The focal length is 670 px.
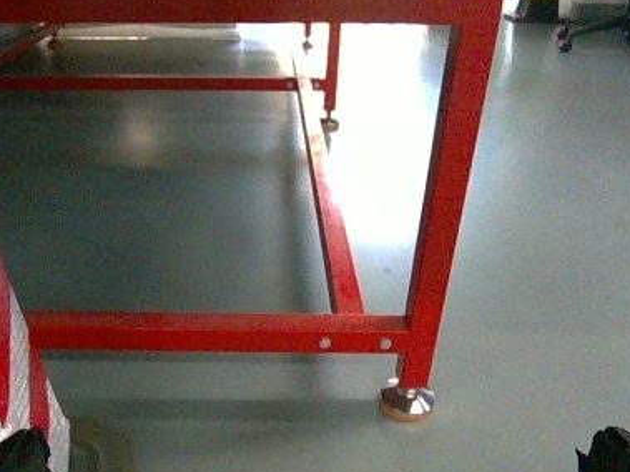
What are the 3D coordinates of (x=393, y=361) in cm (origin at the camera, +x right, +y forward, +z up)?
(12.1, 105.1, -19.9)

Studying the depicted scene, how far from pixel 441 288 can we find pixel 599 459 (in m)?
0.763

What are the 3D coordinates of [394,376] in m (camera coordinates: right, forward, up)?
(0.117, 0.994, -0.211)

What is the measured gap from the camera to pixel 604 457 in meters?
0.099

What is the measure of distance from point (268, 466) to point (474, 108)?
19.51 inches

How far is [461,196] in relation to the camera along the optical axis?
31.31 inches

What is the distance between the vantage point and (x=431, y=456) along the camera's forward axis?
871 millimetres

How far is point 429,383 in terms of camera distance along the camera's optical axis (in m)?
1.010

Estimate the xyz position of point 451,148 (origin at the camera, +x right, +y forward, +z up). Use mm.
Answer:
(148, 762, 95)

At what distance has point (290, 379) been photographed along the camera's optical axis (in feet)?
3.270

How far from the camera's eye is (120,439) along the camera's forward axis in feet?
2.678

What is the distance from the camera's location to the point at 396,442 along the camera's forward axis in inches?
35.00

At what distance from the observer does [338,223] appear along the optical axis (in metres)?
1.158

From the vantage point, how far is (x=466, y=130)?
0.753 metres
